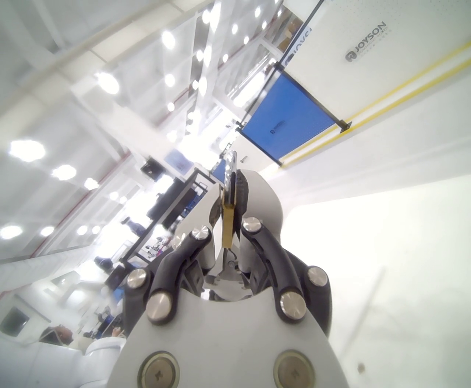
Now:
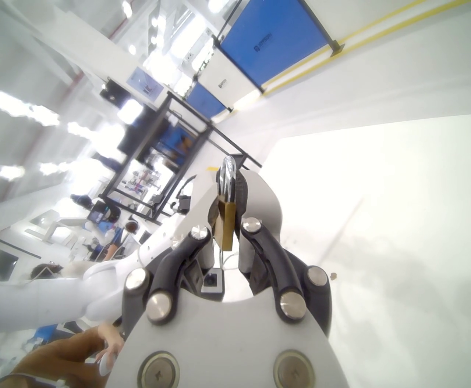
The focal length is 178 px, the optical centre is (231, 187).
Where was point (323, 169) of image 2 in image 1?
[338, 238]
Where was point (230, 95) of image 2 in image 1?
[251, 168]
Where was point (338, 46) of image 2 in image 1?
[346, 124]
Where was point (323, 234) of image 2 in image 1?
[346, 315]
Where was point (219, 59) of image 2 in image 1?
[241, 140]
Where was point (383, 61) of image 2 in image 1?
[391, 132]
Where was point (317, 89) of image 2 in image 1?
[331, 161]
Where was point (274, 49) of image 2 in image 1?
[288, 130]
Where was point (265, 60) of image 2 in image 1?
[281, 139]
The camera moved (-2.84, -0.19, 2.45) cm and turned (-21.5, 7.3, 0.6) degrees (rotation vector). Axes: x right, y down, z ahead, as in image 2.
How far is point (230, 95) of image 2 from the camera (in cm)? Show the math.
Same point in image 1: (251, 168)
Lens distortion: small
Without the rotation = (251, 168) rotated by (21.5, -7.3, -0.6) degrees = (228, 94)
Shift in x = 228 - 230 = -2 px, too small to triangulate
Depth by eye ≈ 367.8 cm
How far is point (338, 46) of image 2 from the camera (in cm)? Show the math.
Same point in image 1: (346, 124)
Lens distortion: too large to triangulate
Depth by eye ≈ 182.1 cm
